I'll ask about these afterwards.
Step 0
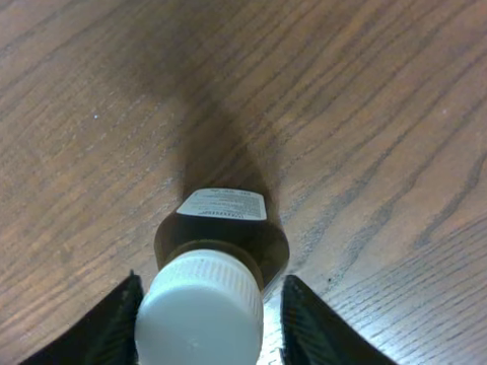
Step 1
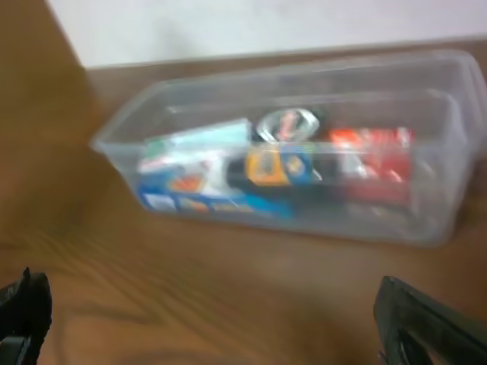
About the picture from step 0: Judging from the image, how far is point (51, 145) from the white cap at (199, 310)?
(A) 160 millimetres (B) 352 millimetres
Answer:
A
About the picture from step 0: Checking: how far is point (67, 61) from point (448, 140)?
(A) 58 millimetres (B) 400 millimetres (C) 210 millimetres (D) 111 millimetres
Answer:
C
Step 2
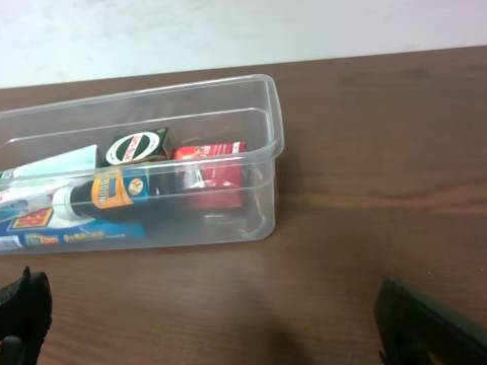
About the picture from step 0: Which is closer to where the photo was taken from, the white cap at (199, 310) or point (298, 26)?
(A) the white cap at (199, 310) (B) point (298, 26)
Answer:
A
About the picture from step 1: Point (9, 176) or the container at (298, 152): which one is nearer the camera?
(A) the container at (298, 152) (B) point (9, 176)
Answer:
A
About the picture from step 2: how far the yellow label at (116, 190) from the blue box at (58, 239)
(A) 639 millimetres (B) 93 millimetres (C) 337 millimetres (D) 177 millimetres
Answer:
B
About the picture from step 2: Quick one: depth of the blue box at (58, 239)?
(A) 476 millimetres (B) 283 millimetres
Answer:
B
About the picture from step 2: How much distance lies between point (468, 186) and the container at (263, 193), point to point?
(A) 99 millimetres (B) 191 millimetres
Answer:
B
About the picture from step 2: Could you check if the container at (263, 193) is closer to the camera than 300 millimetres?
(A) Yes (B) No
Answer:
A
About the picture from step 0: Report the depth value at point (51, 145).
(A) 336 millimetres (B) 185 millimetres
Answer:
B
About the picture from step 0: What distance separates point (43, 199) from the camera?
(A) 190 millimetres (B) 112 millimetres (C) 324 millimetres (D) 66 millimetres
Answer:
A
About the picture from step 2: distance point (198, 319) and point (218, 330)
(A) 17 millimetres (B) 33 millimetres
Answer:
A
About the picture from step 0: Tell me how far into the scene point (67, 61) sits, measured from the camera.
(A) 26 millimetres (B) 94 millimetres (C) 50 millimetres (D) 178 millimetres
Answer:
D
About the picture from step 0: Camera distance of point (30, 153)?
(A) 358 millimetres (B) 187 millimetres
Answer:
B
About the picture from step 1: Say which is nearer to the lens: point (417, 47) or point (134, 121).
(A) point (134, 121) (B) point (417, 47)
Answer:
A
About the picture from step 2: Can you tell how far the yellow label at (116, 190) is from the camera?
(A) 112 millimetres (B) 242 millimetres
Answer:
B
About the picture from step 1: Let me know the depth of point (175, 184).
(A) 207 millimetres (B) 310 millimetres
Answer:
B
